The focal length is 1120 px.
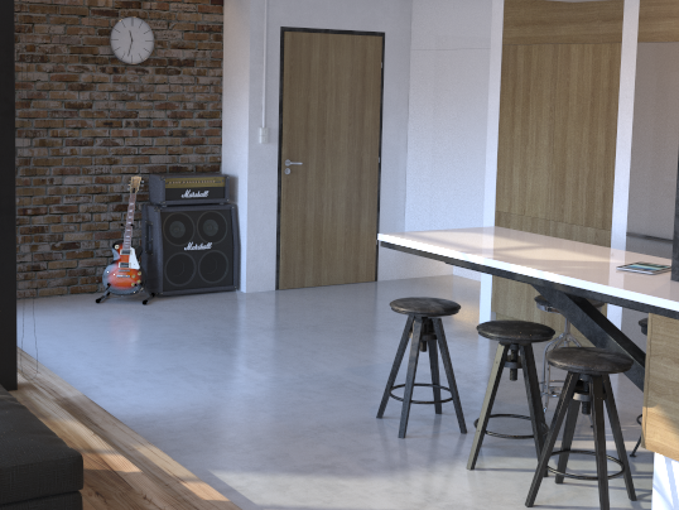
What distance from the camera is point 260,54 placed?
8768 mm

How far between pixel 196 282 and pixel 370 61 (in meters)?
2.34

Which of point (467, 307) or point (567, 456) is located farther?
point (467, 307)

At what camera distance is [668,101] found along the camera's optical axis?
256 inches

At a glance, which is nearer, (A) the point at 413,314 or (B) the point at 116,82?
(A) the point at 413,314

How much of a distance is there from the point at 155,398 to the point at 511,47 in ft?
11.4

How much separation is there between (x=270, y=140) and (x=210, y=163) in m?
0.59

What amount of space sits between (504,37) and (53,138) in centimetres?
345

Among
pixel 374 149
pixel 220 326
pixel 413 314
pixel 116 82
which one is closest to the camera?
pixel 413 314

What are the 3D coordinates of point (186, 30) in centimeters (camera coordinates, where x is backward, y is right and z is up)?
(-889, -123, 179)

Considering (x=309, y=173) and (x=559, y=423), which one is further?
(x=309, y=173)

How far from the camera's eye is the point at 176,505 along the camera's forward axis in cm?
402

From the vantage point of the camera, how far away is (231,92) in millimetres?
9019

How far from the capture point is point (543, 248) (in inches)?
222

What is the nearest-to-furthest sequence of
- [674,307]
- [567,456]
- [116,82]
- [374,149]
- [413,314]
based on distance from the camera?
[674,307] → [567,456] → [413,314] → [116,82] → [374,149]

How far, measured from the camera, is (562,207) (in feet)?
24.0

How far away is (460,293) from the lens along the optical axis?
9.22 metres

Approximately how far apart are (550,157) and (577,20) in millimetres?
903

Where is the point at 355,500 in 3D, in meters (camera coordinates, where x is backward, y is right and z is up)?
(-4.66, 0.07, -1.01)

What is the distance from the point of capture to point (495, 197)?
310 inches

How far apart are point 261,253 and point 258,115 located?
3.64 ft

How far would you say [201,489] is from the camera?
14.6ft

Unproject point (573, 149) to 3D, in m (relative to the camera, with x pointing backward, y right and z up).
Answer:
(-7.19, 1.51, 0.68)
